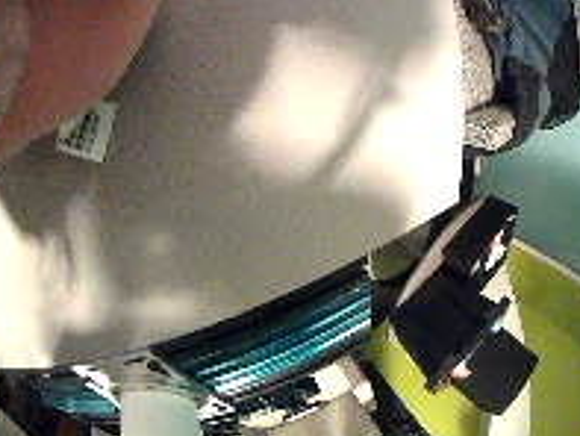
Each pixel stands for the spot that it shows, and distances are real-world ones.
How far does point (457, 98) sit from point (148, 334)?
0.281m

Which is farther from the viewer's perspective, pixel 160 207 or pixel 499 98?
pixel 499 98

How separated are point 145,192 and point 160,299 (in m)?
0.065

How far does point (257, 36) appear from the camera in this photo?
0.078 metres

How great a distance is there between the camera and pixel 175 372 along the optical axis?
19.0 cm

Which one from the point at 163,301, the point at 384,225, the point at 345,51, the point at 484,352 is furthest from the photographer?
the point at 484,352

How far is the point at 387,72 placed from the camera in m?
0.102

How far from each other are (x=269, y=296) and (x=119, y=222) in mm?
98

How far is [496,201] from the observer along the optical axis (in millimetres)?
672

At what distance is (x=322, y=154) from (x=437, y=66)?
10.7 cm

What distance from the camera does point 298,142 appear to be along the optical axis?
106 mm

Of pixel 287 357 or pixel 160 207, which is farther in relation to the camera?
pixel 287 357

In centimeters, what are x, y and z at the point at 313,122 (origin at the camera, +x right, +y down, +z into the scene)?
(1.1, -4.8, 10.3)

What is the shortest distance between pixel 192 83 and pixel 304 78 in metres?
0.051

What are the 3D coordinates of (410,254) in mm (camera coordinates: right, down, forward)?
(863, 278, 1435)

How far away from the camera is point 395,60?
99mm

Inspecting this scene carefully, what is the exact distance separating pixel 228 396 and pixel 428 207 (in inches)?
13.43

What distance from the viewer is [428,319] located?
63.9 cm

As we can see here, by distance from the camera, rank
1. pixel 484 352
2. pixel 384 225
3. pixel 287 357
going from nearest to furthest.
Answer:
pixel 384 225 → pixel 287 357 → pixel 484 352

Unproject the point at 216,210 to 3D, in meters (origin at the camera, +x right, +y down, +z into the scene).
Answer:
(-0.037, -0.003, 0.107)

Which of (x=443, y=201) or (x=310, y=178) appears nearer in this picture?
(x=310, y=178)

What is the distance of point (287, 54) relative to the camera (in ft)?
0.280

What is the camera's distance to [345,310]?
24.4 centimetres
